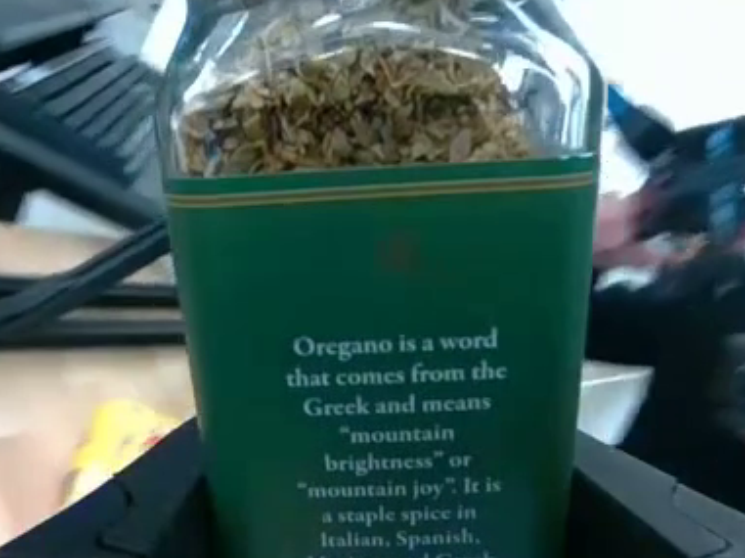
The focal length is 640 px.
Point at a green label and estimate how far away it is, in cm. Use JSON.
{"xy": [382, 282], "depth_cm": 6.4}
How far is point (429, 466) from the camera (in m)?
0.07
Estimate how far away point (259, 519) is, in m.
0.07
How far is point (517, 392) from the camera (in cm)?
6.6
